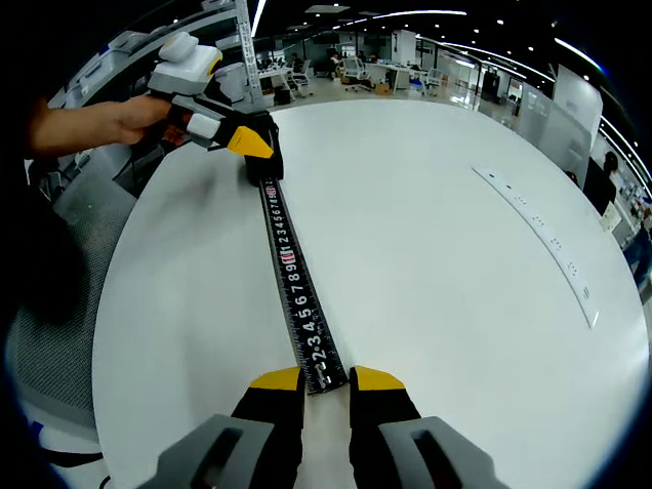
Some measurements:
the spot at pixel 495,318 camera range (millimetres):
131
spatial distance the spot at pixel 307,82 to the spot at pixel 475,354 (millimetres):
5370
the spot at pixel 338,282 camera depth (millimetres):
166
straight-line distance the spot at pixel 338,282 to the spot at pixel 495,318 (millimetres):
138
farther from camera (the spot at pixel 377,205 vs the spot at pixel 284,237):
spot at pixel 377,205
